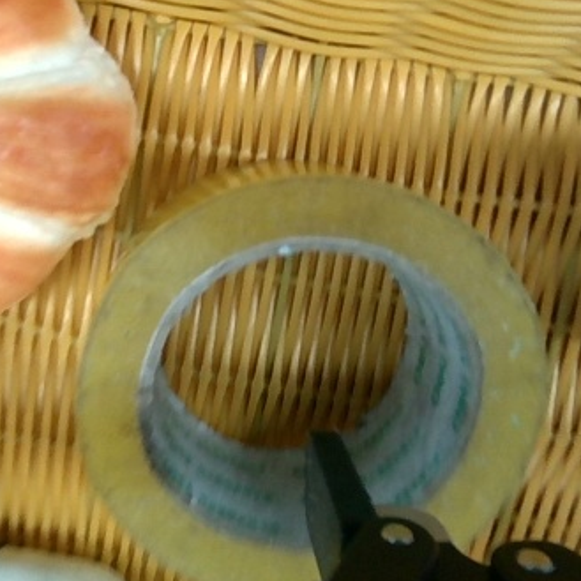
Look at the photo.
If the croissant and the tape traded places in a tray, with the croissant moving to where the tape is, which way in the image would the croissant move, left or right? right
If the picture were mirrored top-to-bottom, would the tape then sit nearer the top edge than the croissant? yes
Which way would a fan aimed from the croissant at the tape push the air, left or right as seen by the camera? right
If you pan a magnifier upward starting at the photo's bottom edge, which of the croissant or the tape does it pass over first? the tape
